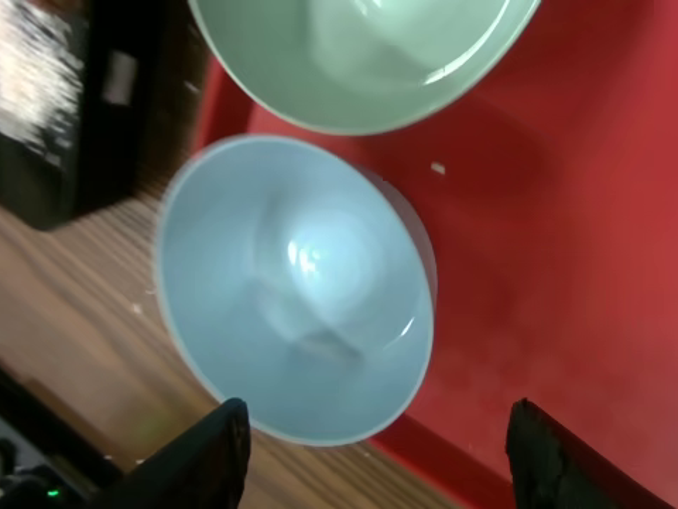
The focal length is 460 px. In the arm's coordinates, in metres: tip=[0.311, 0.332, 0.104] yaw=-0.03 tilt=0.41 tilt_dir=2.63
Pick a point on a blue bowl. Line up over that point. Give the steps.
Blue bowl: pixel (291, 284)
Spot straight below the gripper: (472, 280)
Gap right in the picture ≈ -0.088 m
Gap up in the picture ≈ -0.013 m
Picture right, in the arm's axes = (cos(yaw), sin(yaw)) = (cos(-0.03), sin(-0.03)) = (1.000, -0.030)
Picture up, in the arm's axes = (-sin(yaw), cos(yaw)) = (0.030, 1.000)
Move = gap right × picture right + gap up × picture up = -0.088 × (1.000, -0.030) + (-0.013) × (0.030, 1.000) = (-0.088, -0.010) m
Goal = tip + move = (0.311, 0.332) + (-0.088, -0.010) = (0.223, 0.322) m
Distance to move = √((-0.088)² + (-0.010)²) = 0.089 m
Lined up before moving (within 0.02 m)? 0.089 ≥ 0.02, so no
